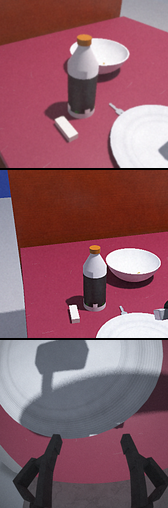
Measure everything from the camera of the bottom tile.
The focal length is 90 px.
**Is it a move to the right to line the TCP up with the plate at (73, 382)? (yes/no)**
no

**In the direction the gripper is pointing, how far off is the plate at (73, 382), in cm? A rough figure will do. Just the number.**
3

